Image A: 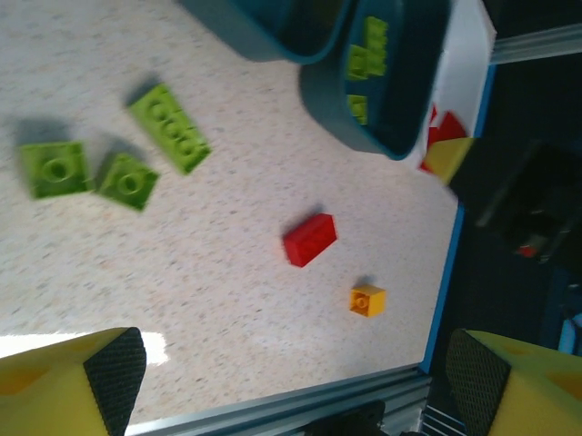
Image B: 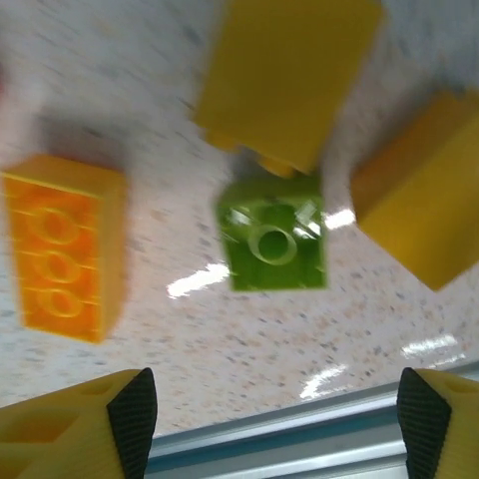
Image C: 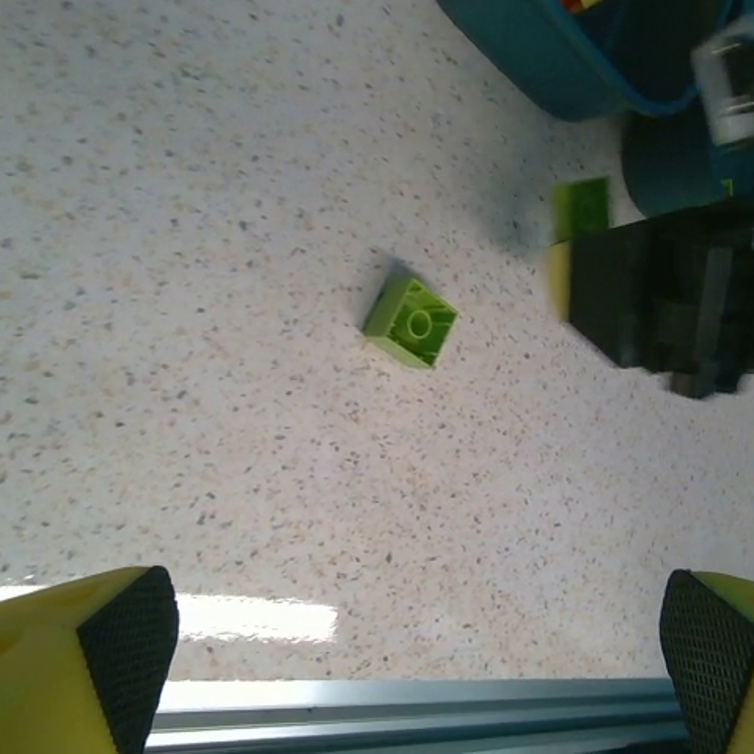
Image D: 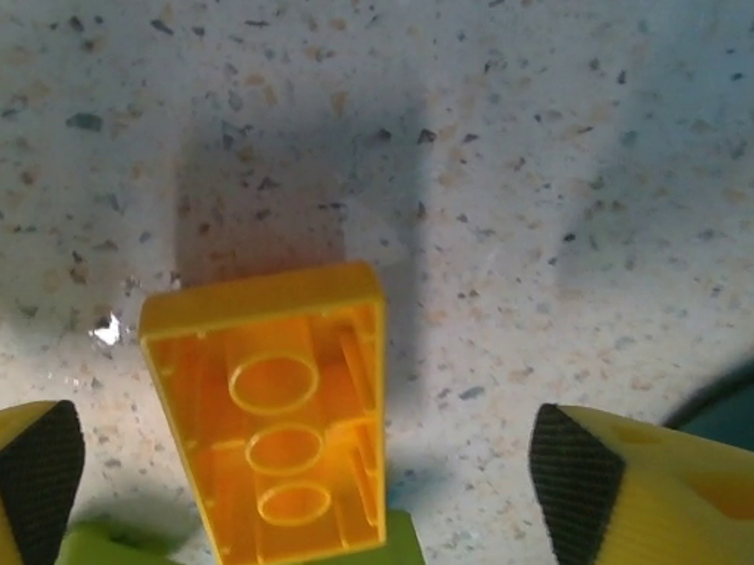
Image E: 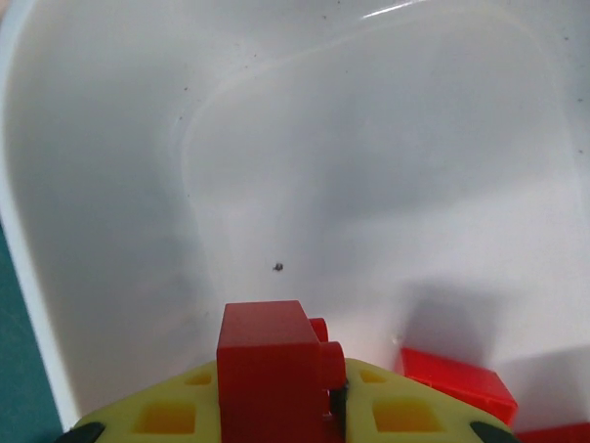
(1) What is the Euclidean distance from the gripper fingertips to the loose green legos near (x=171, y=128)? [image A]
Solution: 219 mm
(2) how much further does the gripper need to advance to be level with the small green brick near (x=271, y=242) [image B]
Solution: 38 mm
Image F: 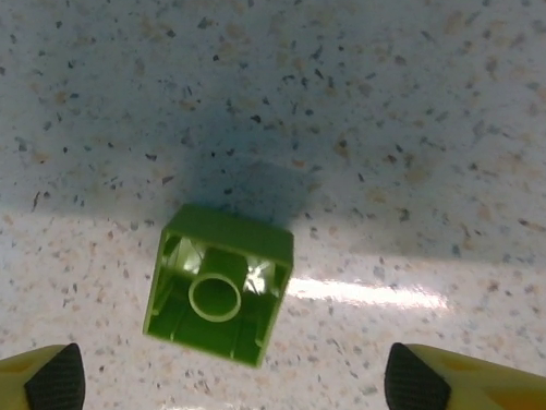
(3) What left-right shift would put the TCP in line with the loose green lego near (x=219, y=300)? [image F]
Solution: Left by 4 mm
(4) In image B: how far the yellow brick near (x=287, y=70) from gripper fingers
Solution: 73 mm
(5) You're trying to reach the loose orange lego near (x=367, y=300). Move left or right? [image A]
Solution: Right
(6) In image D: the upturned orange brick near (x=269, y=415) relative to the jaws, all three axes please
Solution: Left by 6 mm, up by 6 mm, back by 3 mm
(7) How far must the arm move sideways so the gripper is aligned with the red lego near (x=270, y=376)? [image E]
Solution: Left by 3 mm
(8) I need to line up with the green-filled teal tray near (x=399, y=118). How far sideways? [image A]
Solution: Right by 125 mm
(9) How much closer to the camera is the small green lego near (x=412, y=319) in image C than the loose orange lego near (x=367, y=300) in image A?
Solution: 183 mm
